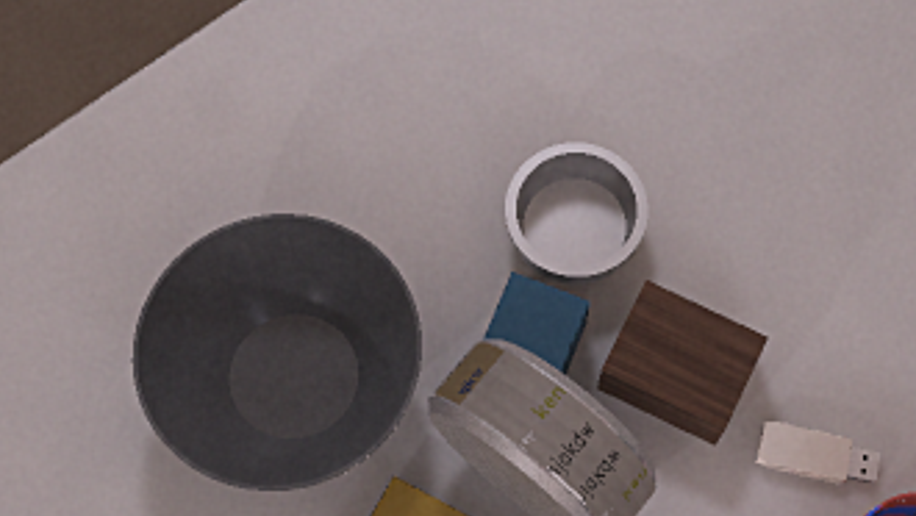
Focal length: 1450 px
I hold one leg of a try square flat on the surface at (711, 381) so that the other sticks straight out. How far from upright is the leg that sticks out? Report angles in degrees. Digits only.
0

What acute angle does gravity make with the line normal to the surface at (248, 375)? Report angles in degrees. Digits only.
0

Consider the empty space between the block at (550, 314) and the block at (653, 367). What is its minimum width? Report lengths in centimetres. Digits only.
1.4

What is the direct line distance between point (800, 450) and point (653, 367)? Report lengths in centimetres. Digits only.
6.9

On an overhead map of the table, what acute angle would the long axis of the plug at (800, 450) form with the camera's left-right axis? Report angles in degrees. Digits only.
14

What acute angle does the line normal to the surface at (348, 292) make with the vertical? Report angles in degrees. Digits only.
49

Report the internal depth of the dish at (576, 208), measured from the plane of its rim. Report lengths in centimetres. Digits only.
2.0

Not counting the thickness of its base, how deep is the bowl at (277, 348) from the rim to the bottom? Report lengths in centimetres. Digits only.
4.0

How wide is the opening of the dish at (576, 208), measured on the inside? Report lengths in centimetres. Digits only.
4.8

